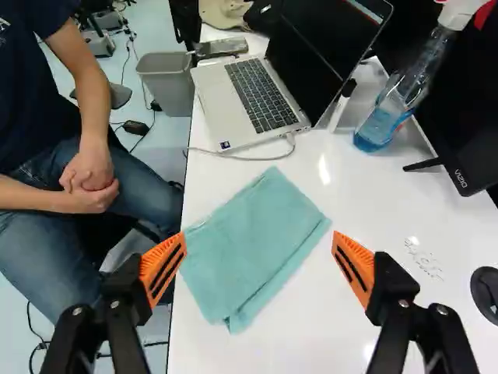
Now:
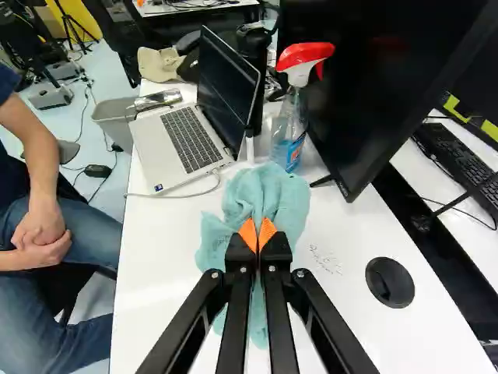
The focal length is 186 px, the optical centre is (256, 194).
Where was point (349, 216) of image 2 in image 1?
[455, 212]
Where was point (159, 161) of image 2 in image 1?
[225, 116]
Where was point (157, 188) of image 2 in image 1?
[224, 146]
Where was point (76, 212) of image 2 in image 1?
[124, 161]
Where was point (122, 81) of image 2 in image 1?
[166, 36]
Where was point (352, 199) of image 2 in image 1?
[470, 192]
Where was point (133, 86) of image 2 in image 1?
[179, 40]
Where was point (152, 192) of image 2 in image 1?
[217, 149]
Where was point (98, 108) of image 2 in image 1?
[143, 61]
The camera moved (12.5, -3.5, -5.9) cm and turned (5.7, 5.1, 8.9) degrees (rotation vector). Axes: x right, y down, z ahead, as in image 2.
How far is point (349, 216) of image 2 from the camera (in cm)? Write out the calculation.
In image 1: (455, 212)
Lens distortion: small
Without the rotation = (455, 212) rotated by (-5.7, -5.1, -8.9) degrees = (425, 201)
Disparity in x = 425 - 349 = 76 px
Pixels from centre = 425 - 256 = 169 px
Depth = (focal length * move right - pixels from centre * move ahead) / disparity = (186 * 12.5 - 169 * (-5.9)) / 76 = (2325 - (-997.1)) / 76 = 3322.1 / 76 = 43.7 cm
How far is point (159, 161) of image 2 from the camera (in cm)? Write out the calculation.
In image 1: (225, 116)
Lens distortion: small
Without the rotation = (225, 116) rotated by (-5.7, -5.1, -8.9) degrees = (199, 142)
Disparity in x = 199 - 159 = 40 px
Pixels from centre = 199 - 256 = -57 px
Depth = (focal length * move right - pixels from centre * move ahead) / disparity = (186 * 12.5 - (-57) * (-5.9)) / 40 = (2325 - 336.3) / 40 = 1988.7 / 40 = 49.7 cm
